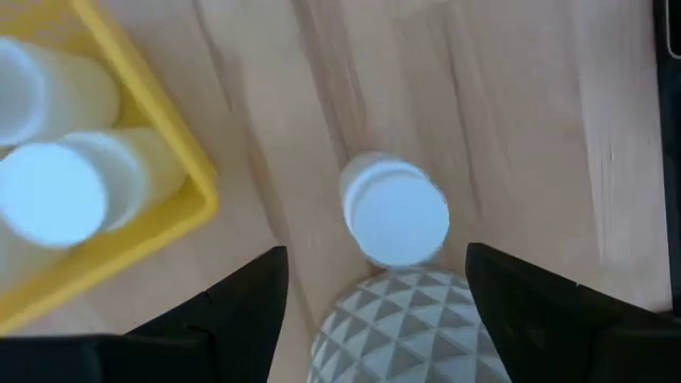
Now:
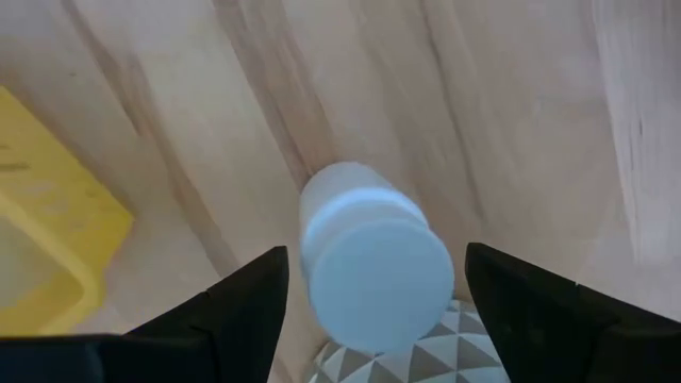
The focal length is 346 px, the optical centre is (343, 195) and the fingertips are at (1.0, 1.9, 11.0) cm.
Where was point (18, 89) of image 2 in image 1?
[152, 65]
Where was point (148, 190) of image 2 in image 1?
[230, 154]
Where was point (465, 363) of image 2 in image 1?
[445, 322]
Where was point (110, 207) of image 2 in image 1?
[201, 161]
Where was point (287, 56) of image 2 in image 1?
[346, 70]
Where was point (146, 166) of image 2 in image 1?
[231, 136]
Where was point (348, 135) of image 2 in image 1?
[382, 130]
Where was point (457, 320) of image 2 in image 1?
[445, 294]
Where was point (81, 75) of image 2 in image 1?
[198, 64]
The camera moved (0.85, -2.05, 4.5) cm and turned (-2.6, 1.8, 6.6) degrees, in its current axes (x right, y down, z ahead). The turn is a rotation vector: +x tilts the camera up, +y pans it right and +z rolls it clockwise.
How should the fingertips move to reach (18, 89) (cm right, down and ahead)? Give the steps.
Same point in image 1: (152, 65)
Lens distortion: small
Without the rotation = (152, 65) rotated by (2.6, -1.8, -6.6) degrees = (119, 69)
Shift in x = 119 - 18 = 101 px
Pixels from centre = 119 - 343 = -224 px
Depth = (focal length * move right - pixels from centre * move ahead) / shift = (346 * 0.85 - (-224) * 4.5) / 101 = (294.1 - (-1008)) / 101 = 1302.1 / 101 = 12.9 cm
Right of the camera ≈ -12.3 cm
Down from the camera ≈ -4.0 cm
Offset = (right, down, depth) - fingertips = (-12.3, -4.0, 12.9) - (1.0, 1.9, 11.0) = (-13.3, -5.9, 1.9) cm
If I closed now, would that point be between the fingertips? no
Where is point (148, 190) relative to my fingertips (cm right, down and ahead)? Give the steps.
Same point in image 1: (230, 154)
Lens distortion: small
Without the rotation = (230, 154) rotated by (2.6, -1.8, -6.6) degrees = (212, 152)
Shift in x = 212 - 148 = 64 px
Pixels from centre = 212 - 343 = -131 px
Depth = (focal length * move right - pixels from centre * move ahead) / shift = (346 * 0.85 - (-131) * 4.5) / 64 = (294.1 - (-589.5)) / 64 = 883.6 / 64 = 13.8 cm
Right of the camera = (x - centre x) * depth / focal length = (148 - 343) * 13.8 / 346 = -7.8 cm
Down from the camera = (y - centre y) * depth / focal length = (190 - 195) * 13.8 / 346 = -0.2 cm
Offset = (right, down, depth) - fingertips = (-7.8, -0.2, 13.8) - (1.0, 1.9, 11.0) = (-8.8, -2.1, 2.8) cm
If I closed now, would that point be between the fingertips? no
